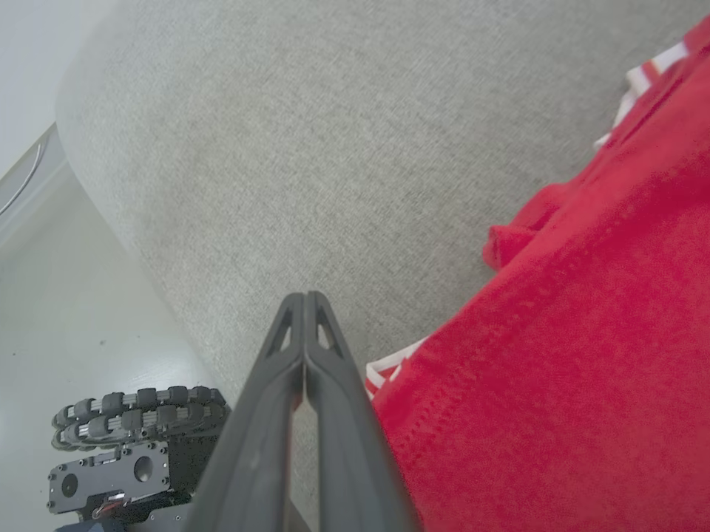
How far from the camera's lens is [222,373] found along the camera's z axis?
155 millimetres

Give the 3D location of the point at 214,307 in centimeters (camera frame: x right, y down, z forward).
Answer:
(-6.9, 2.0, 16.9)

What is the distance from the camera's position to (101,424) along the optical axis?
0.323 m

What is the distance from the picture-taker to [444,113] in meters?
0.169

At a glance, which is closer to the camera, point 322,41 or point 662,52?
point 662,52

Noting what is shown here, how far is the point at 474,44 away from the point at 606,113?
0.067 m

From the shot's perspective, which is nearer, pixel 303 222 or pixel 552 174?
pixel 552 174

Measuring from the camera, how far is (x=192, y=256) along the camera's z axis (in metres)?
0.185

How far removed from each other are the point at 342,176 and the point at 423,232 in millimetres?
51

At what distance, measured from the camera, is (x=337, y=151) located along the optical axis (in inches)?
7.22

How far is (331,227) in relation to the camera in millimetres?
169

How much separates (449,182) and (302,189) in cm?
6.9

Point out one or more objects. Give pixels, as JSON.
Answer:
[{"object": "garment", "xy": [599, 332]}]

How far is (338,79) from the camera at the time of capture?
200 millimetres

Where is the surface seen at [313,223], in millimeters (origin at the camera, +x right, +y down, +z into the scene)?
(-20, -20, 172)

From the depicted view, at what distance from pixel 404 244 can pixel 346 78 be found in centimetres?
10.4

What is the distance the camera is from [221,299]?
170 mm
